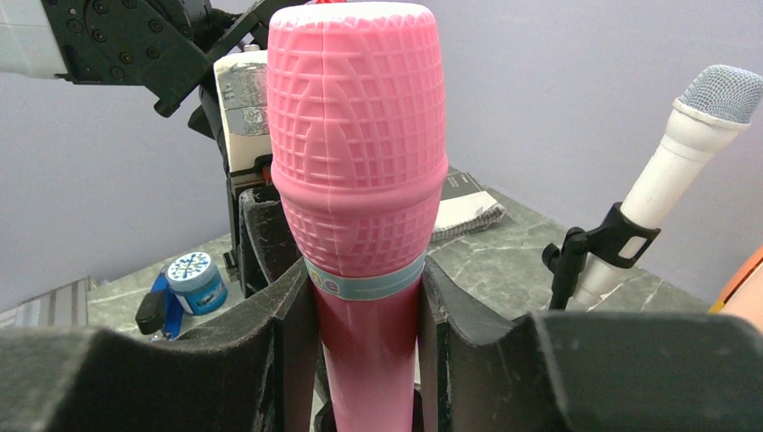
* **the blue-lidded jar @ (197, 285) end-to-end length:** 88 mm
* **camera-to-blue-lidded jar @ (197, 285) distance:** 539 mm
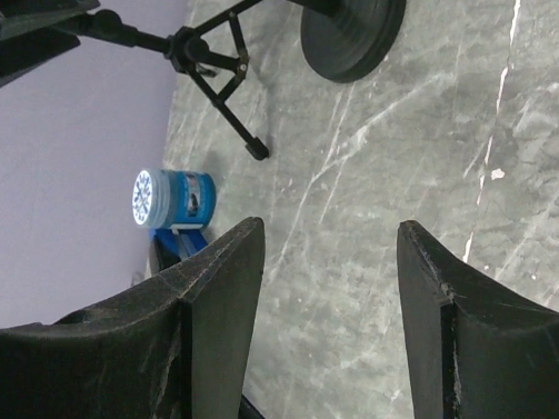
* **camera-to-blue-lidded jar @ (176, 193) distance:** 509 mm
